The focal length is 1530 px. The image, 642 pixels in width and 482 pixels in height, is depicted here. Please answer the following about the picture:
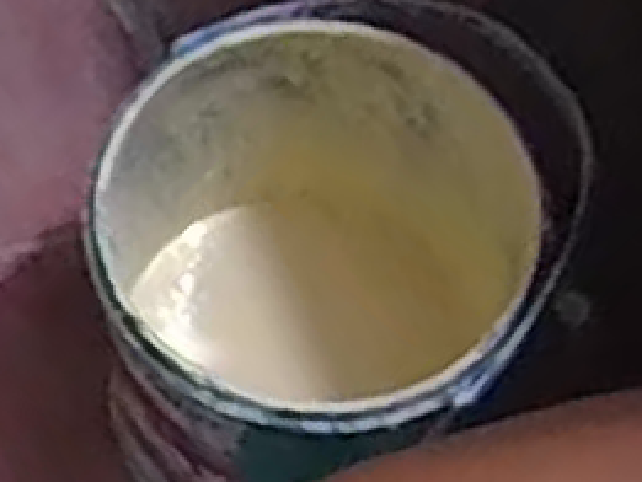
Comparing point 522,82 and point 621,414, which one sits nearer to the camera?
point 621,414

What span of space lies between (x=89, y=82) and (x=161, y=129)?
7.36 inches

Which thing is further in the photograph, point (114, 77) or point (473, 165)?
point (114, 77)

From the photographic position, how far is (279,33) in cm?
64.5

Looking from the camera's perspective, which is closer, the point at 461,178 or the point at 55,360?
the point at 461,178

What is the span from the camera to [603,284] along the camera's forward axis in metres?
0.82

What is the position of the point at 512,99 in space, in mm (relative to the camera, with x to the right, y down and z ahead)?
(77, -57, 639)

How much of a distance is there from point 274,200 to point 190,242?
5.7cm

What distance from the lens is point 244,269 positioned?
76.1cm

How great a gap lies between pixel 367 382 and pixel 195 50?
10.05 inches

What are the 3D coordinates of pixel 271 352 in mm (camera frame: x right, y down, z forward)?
(-25, 56, 759)

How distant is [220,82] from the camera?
2.196 ft

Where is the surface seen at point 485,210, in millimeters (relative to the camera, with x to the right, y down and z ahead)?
(73, -13, 699)

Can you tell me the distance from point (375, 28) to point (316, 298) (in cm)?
19.7

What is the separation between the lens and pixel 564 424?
0.40 meters

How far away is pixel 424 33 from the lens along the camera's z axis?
64.8cm

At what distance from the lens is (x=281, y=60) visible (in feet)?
2.17

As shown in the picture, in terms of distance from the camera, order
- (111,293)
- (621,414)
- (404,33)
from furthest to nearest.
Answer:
(404,33) → (111,293) → (621,414)

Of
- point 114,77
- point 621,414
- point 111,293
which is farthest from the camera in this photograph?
point 114,77

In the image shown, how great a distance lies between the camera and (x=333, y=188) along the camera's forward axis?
0.75 metres

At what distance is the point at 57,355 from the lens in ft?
2.54

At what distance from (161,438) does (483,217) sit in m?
0.18

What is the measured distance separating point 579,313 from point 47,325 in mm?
280
